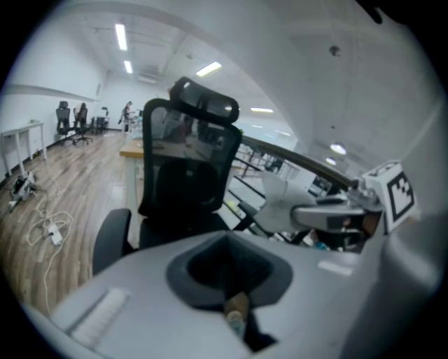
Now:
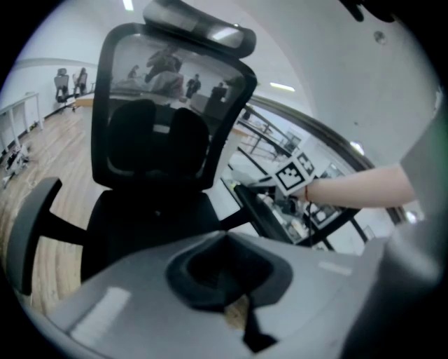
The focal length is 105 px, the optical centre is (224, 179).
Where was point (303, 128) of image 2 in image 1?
[277, 156]
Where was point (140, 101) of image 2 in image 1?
[178, 159]
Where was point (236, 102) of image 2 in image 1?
[231, 149]
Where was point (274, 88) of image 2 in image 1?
[254, 112]
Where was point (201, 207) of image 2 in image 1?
[215, 222]
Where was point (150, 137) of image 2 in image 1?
[183, 180]
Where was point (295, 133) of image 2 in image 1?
hidden
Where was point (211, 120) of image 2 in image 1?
[217, 163]
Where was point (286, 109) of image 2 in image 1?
[264, 144]
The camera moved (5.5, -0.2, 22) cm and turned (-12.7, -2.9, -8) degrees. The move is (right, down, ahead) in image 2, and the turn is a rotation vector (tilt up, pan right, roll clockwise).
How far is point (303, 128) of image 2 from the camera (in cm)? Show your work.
Same point in image 1: (277, 156)
Lens distortion: too large to triangulate
Estimated depth: about 43.7 cm
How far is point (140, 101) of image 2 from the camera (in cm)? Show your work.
Same point in image 1: (178, 159)
Lens distortion: too large to triangulate
Estimated depth: about 19.8 cm
